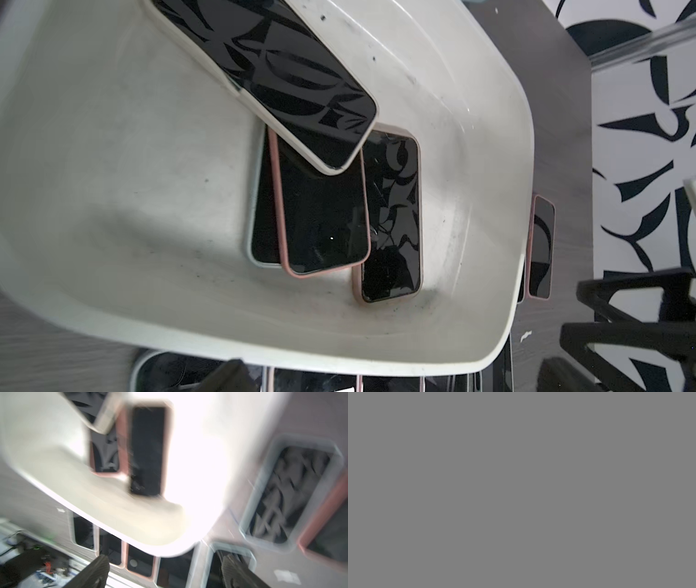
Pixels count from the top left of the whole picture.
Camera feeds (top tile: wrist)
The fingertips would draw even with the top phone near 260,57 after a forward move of 15.8cm.
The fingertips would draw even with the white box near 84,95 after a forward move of 11.5cm.
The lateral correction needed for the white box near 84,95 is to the left.
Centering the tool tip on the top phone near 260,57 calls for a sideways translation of 8.2cm to the left.
